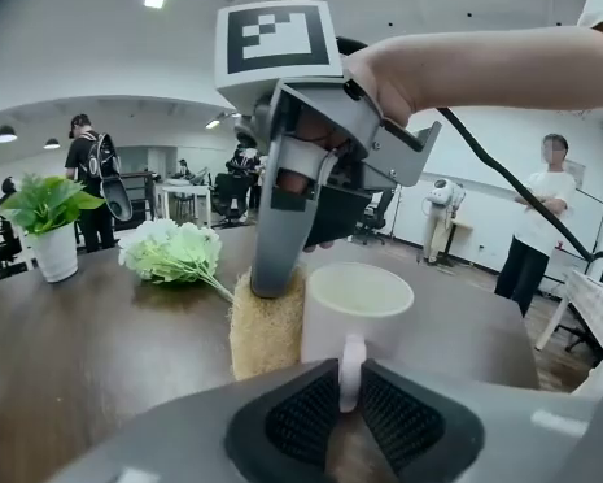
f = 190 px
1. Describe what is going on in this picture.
A gripper in the foreground holds a mug by its handle over a dark table, while a second hand-held gripper with a black and white marker on top holds a sponge against the mug. A bunch of artificial-looking flowers and a potted plant are also on the table. Behind it is a bright indoor workspace with several people, chairs and tables.
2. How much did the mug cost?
Can't tell from the photo.
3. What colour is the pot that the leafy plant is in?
White
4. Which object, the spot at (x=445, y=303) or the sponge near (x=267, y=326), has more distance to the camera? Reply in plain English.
The spot at (x=445, y=303) lies farther out.
